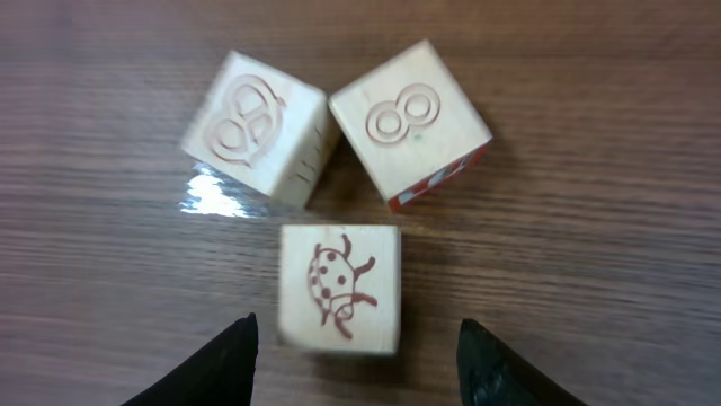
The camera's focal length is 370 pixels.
Q1. Which direction, right or left, takes the gripper farther from the pretzel cube near (264, 131)?
A1. right

Q2. Hey, how would you shift the ladybug cube near (339, 316) so it ends up where the pretzel cube near (264, 131) is? Use the camera's left/right, up/down and forward/back. I need it in mm. Use signs: + is left and down and forward.
A2. [20, -45, 7]

